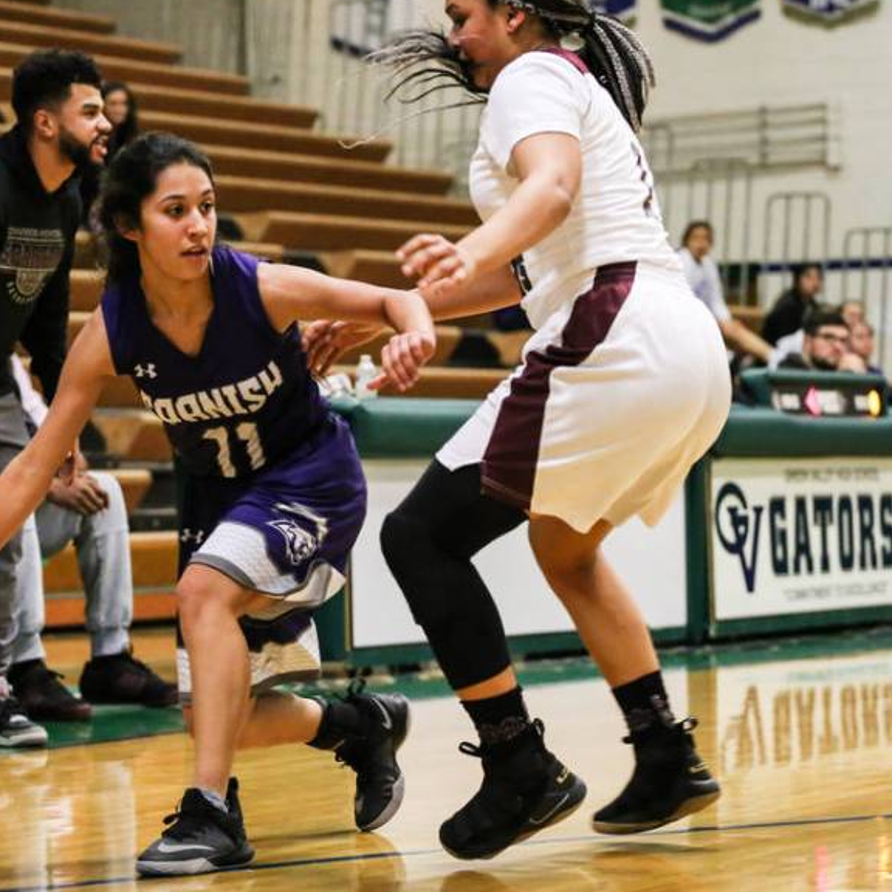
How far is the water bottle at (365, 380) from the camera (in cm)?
818.8
